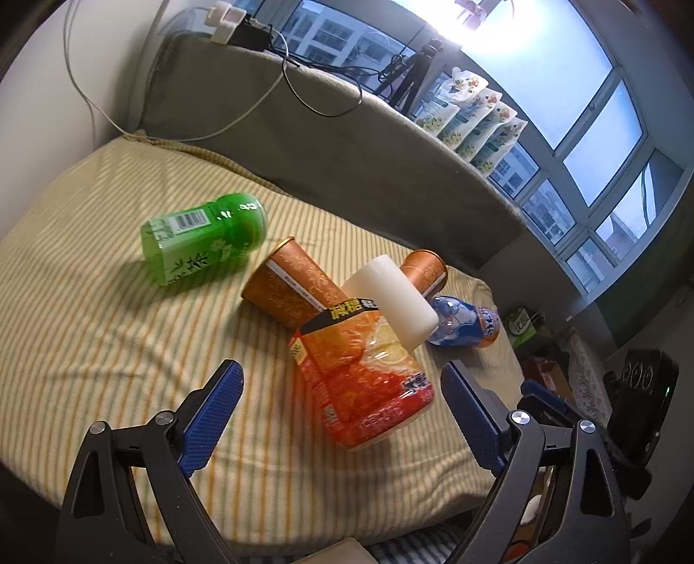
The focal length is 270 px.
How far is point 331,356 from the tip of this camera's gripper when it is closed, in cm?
4.7

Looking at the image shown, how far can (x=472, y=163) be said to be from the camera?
0.61 metres

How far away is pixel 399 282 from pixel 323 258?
0.390 feet

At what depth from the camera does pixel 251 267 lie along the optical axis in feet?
0.90

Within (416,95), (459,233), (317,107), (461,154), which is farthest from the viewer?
(461,154)

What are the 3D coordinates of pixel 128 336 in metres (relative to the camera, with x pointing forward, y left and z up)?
(0.156, 0.166, -0.037)

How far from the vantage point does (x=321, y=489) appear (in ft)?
0.53

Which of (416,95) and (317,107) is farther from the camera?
(416,95)

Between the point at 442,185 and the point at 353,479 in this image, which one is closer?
the point at 353,479

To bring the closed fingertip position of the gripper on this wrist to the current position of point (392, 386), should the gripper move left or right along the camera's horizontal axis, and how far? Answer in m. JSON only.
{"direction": "right", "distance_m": 0.032}

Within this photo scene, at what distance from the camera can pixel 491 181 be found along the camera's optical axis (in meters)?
1.26

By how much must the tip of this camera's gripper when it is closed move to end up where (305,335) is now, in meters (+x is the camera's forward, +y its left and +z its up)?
(0.059, 0.026, 0.001)

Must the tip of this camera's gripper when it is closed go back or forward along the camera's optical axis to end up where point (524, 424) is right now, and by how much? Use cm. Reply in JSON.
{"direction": "back", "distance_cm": 6.9}

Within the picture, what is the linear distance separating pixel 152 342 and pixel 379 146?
42.6 cm

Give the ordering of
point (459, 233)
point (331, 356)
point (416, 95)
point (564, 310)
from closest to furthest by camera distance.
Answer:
point (331, 356) < point (416, 95) < point (459, 233) < point (564, 310)

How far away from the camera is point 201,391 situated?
8.3 cm

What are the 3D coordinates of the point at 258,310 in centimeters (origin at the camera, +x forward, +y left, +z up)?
(24.4, 7.9, -2.1)

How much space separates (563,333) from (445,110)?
1079mm

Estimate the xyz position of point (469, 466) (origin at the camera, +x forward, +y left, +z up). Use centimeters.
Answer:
(23.3, -14.9, -20.7)

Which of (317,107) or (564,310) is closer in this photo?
(317,107)

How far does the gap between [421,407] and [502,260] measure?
603mm

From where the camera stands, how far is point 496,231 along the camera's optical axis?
1.773 ft

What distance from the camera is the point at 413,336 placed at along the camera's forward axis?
9.76 inches

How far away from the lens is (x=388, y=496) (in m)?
0.18

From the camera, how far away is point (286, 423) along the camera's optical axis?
0.614 ft

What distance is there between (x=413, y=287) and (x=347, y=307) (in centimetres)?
10.9

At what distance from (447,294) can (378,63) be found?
1.07 m
